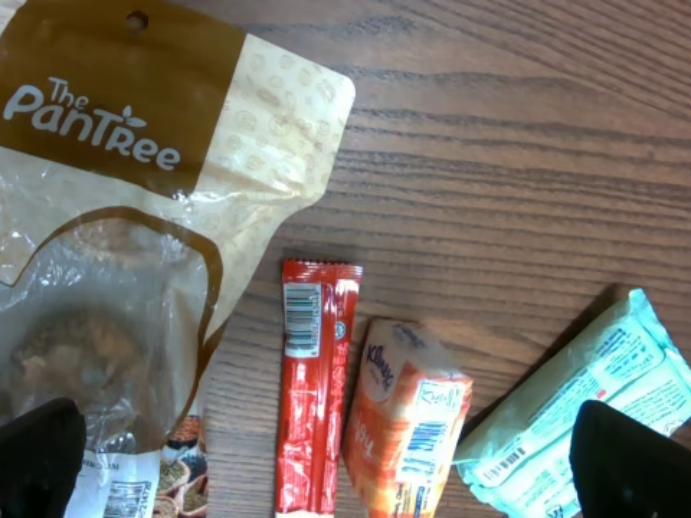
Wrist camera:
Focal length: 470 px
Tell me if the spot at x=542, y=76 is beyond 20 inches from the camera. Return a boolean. false
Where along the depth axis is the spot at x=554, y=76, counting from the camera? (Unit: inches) 8.3 inches
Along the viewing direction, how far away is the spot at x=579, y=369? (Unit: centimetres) 23.1 centimetres
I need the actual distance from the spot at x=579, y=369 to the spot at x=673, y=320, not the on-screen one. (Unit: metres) 0.080 metres
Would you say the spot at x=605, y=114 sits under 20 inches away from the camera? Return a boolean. true
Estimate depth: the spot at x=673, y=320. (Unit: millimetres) 267 millimetres
